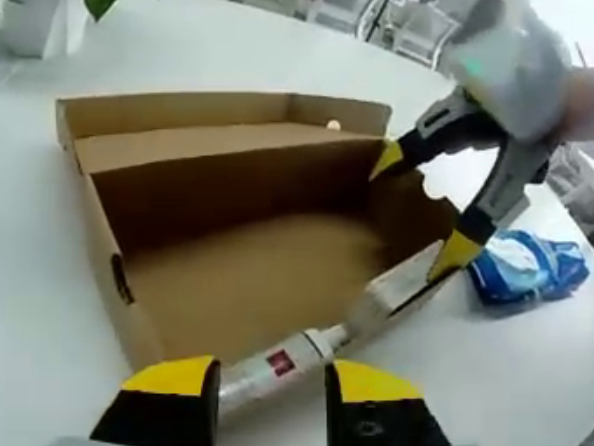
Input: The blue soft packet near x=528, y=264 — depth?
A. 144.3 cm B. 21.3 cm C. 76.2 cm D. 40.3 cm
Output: D. 40.3 cm
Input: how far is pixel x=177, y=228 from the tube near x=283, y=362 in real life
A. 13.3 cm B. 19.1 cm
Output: A. 13.3 cm
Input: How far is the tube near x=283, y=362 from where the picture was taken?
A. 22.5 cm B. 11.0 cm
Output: A. 22.5 cm
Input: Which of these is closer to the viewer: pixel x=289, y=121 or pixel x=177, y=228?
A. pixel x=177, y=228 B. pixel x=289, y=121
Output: A. pixel x=177, y=228
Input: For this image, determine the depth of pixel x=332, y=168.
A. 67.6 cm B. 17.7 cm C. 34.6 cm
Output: C. 34.6 cm
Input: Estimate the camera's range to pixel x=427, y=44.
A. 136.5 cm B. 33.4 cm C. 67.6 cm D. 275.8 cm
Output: D. 275.8 cm
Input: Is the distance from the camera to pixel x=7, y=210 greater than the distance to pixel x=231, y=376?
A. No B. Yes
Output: B. Yes
